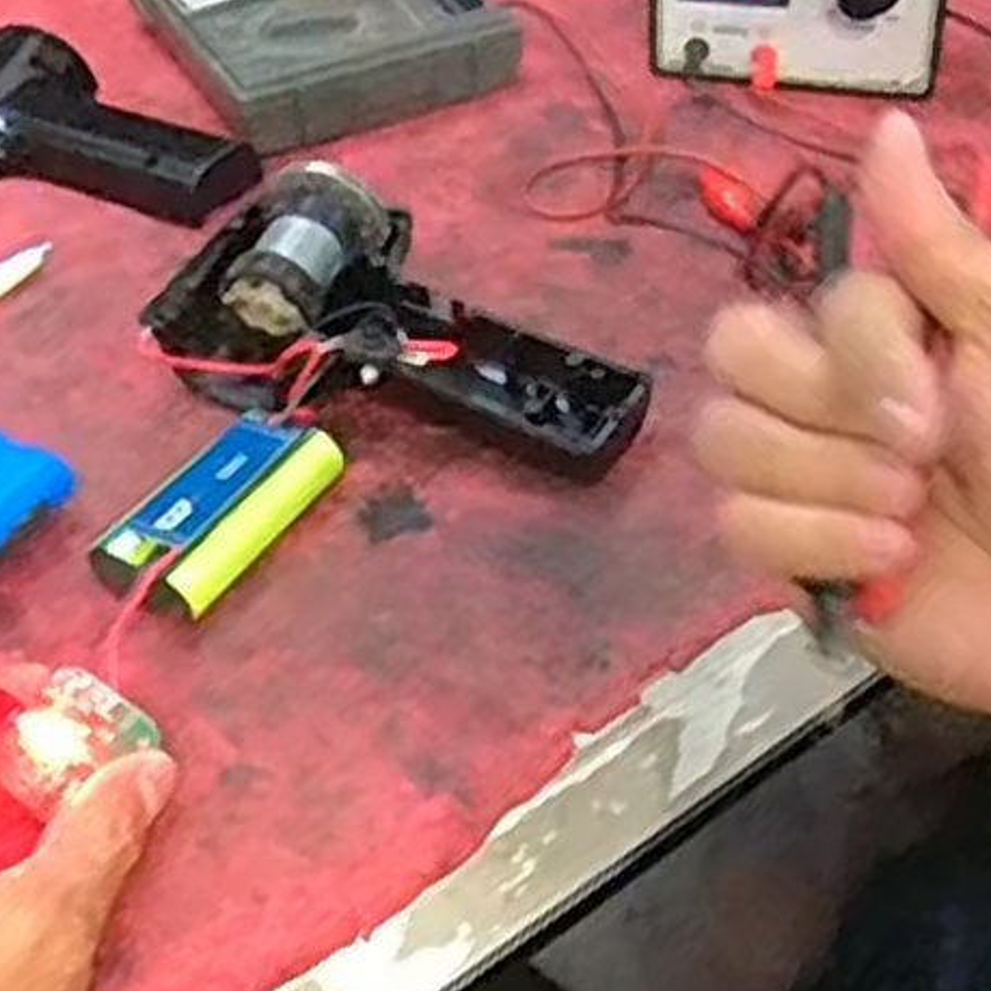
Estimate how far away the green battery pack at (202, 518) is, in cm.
41.2
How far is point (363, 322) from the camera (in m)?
0.443
